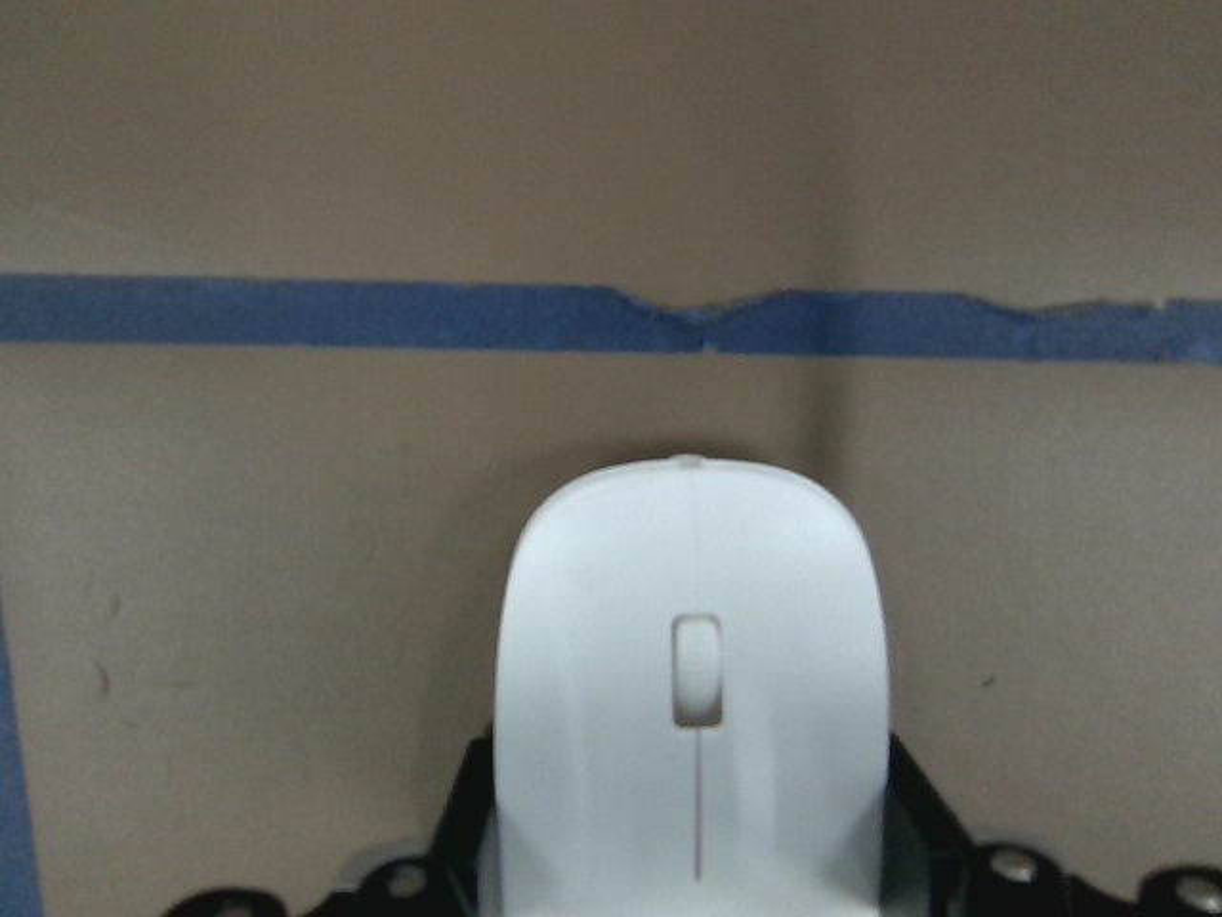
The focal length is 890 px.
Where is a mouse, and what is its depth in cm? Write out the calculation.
Location: (690, 721)
Edges: (497, 685), (886, 685)
Apparent size = 886 - 497 = 389 px
Physical size: about 5.7 cm
Distance from the camera = focal length * physical size / apparent size = 890 * 5.7 / 389 = 13.0 cm
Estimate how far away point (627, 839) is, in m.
0.129
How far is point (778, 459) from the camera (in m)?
0.142
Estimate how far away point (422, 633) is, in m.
0.147
